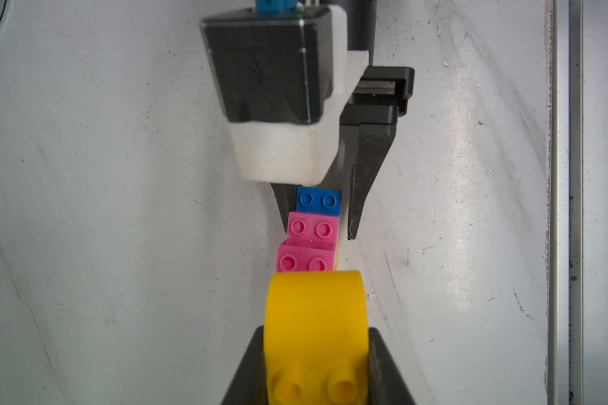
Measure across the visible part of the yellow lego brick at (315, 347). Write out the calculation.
True span ~ 3.1 cm
Endpoints: (264, 347), (368, 347)
Apparent span = 368 - 264 = 104 px
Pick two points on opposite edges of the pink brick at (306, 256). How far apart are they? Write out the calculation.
True span ~ 3.3 cm
Endpoints: (277, 256), (334, 256)
Apparent span = 334 - 277 = 57 px
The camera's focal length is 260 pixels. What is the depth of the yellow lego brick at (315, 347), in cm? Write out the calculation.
Distance = focal length * true span / apparent span = 260 * 3.1 / 104 = 7.8 cm
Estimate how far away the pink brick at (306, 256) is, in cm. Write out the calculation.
Distance = focal length * true span / apparent span = 260 * 3.3 / 57 = 15.1 cm
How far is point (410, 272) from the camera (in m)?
0.210
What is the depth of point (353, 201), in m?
0.170
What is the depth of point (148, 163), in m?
0.231
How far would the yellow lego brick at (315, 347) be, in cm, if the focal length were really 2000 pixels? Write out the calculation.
Distance = focal length * true span / apparent span = 2000 * 3.1 / 104 = 59.6 cm
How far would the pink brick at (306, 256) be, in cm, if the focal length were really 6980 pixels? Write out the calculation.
Distance = focal length * true span / apparent span = 6980 * 3.3 / 57 = 404.1 cm
